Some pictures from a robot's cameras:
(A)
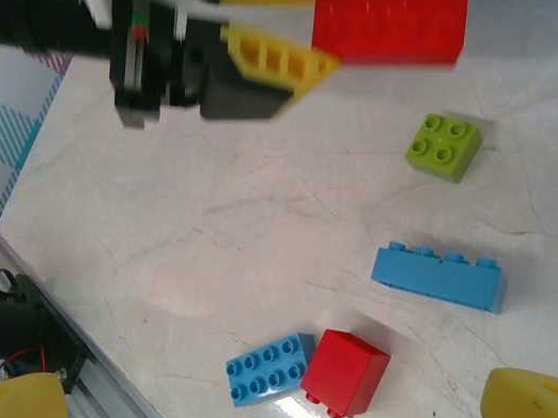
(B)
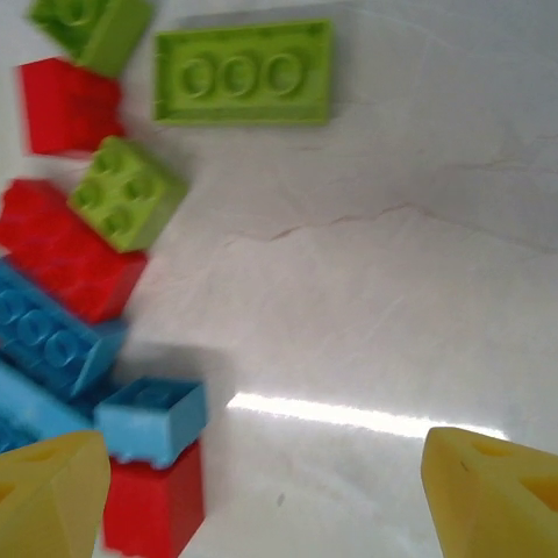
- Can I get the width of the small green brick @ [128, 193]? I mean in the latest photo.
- Probably around 0.036 metres.
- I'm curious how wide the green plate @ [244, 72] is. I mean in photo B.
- Close to 0.032 metres.
